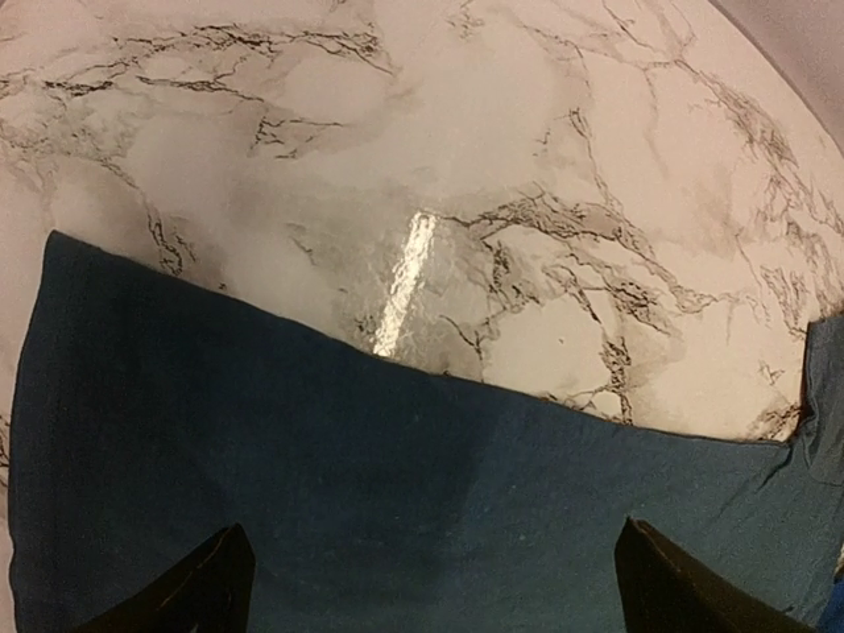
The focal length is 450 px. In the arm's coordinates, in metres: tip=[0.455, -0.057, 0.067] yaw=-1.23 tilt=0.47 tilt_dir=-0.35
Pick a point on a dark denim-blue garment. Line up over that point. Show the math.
Dark denim-blue garment: pixel (405, 500)
Going straight down, the gripper lands at: (382, 468)
Gap right in the picture ≈ 0.008 m
Gap up in the picture ≈ -0.014 m
Picture right, in the arm's axes = (cos(yaw), sin(yaw)) = (cos(-1.23), sin(-1.23)) = (0.334, -0.942)
Picture up, in the arm's axes = (-sin(yaw), cos(yaw)) = (0.942, 0.334)
Move = gap right × picture right + gap up × picture up = 0.008 × (0.334, -0.942) + (-0.014) × (0.942, 0.334) = (-0.011, -0.012) m
New position = tip + move = (0.455, -0.057) + (-0.011, -0.012) = (0.444, -0.069) m
Length of the move = √((-0.011)² + (-0.012)²) = 0.016 m
Already lined up (within 0.02 m)? 0.016 < 0.02, so yes
